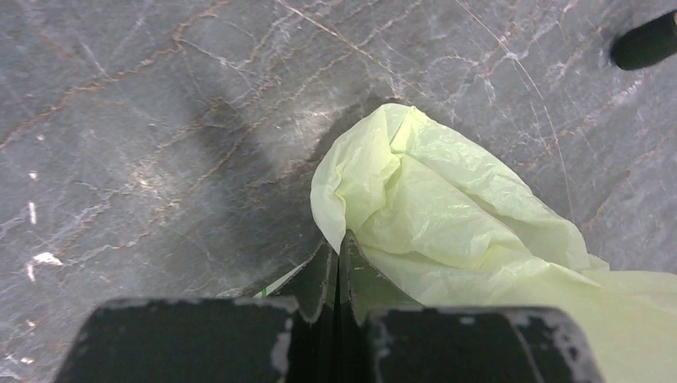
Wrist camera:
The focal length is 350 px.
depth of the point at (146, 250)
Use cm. Approximately 12.9cm
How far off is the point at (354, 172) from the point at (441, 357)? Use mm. Approximately 110mm
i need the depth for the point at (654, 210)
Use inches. Approximately 8.6in
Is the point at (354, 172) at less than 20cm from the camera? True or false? True
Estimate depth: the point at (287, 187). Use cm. Approximately 13.9cm
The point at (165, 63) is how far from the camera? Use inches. Approximately 4.5in
